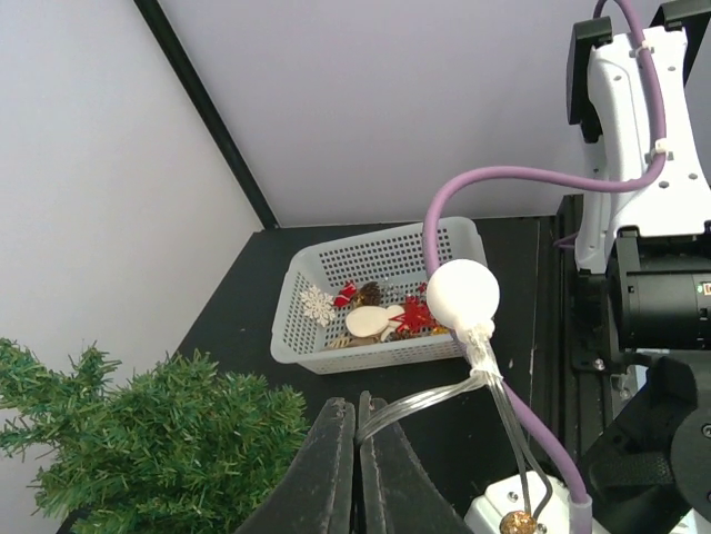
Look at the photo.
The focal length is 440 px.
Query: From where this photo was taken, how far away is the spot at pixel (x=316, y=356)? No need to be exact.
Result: About 65 cm.
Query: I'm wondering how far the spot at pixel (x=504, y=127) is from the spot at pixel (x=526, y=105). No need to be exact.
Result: About 5 cm.
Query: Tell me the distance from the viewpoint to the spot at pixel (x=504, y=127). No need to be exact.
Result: About 82 cm.
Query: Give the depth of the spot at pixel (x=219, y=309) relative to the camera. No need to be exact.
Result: About 97 cm.
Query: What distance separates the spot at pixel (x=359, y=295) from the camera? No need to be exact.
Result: About 83 cm.
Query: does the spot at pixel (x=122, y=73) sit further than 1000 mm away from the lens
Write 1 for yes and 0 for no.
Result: 0
